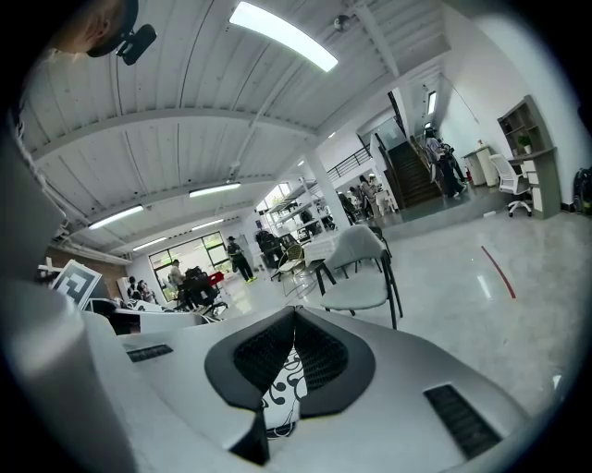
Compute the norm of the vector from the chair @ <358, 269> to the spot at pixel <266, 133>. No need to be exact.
9 ft

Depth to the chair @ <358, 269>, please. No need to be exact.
7 ft

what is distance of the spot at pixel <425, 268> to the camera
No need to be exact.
4 ft

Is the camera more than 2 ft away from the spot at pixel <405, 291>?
yes

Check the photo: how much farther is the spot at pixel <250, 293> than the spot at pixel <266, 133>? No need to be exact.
3 ft

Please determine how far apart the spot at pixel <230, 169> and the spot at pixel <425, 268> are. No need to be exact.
13 ft

